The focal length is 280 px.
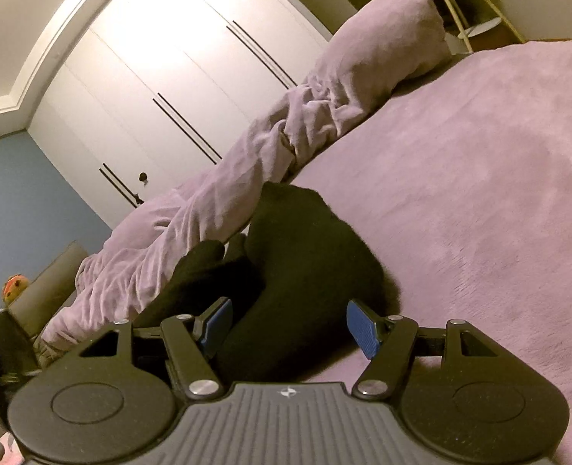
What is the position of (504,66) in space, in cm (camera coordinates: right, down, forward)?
(29.4, -22.6, 25.2)

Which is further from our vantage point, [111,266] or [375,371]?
[111,266]

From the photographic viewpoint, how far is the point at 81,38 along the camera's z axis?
1569mm

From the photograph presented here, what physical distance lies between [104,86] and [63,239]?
4.245 ft

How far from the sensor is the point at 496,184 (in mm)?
164

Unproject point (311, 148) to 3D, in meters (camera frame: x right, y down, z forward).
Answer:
(0.053, -0.179, 0.592)

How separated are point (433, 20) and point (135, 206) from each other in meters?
2.50

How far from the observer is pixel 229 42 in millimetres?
1751

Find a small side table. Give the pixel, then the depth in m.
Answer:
(484, 28), 1.159 m

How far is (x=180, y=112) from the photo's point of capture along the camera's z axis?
1975 mm

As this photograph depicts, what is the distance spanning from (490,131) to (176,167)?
2.28 m

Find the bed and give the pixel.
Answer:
(476, 192)

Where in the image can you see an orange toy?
(14, 286)

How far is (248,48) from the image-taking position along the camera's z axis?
1.78 metres

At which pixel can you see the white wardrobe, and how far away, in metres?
(170, 77), 1.841 metres

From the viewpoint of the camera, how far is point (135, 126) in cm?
199.1

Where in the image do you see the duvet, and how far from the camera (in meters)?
(216, 215), 0.612 meters

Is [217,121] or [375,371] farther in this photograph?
[217,121]

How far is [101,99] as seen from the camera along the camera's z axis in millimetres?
1852

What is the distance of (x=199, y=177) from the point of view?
3.969 feet

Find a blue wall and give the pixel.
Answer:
(20,207)

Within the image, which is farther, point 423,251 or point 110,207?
point 110,207

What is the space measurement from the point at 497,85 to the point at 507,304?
11.56 inches
